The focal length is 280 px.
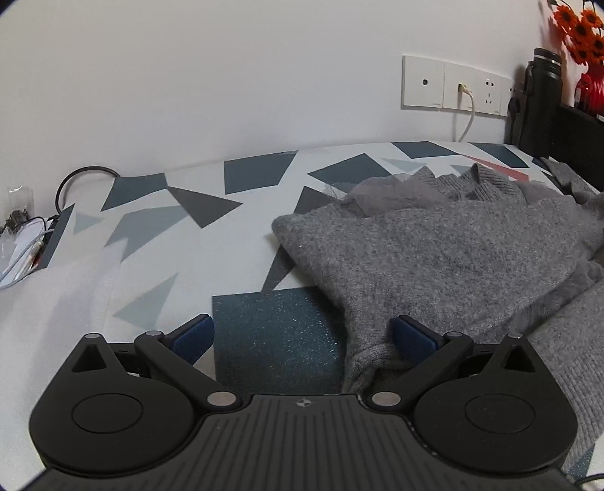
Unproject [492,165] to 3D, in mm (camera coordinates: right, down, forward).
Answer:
(309, -135, 368)

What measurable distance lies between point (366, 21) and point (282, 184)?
0.296m

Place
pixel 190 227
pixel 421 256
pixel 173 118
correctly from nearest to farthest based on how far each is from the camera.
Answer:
pixel 421 256 < pixel 190 227 < pixel 173 118

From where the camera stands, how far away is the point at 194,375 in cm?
7.1

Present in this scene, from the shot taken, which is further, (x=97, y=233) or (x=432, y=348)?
(x=97, y=233)

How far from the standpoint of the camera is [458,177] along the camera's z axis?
0.305 metres

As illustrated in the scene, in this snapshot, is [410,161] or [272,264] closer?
[272,264]

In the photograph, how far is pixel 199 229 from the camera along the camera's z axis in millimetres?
259

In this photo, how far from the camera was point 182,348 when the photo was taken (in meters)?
0.105

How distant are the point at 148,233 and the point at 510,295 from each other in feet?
1.056

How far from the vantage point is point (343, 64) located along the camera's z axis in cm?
35.7

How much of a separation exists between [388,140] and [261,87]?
232 mm

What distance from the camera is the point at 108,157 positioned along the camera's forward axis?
0.352m

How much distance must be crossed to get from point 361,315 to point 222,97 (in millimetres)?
360

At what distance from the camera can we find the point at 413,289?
6.14 inches

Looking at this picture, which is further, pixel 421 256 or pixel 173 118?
pixel 173 118

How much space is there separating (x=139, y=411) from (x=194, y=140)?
16.03 inches

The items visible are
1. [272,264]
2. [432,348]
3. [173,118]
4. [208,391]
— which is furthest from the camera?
[173,118]

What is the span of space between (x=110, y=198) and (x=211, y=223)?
216 mm

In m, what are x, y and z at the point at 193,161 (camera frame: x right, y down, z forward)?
(-0.171, -0.135, 0.399)

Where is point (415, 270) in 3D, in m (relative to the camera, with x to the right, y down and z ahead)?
(0.074, 0.014, 0.174)

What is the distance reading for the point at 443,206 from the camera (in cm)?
22.4

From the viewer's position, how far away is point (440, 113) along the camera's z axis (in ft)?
1.411
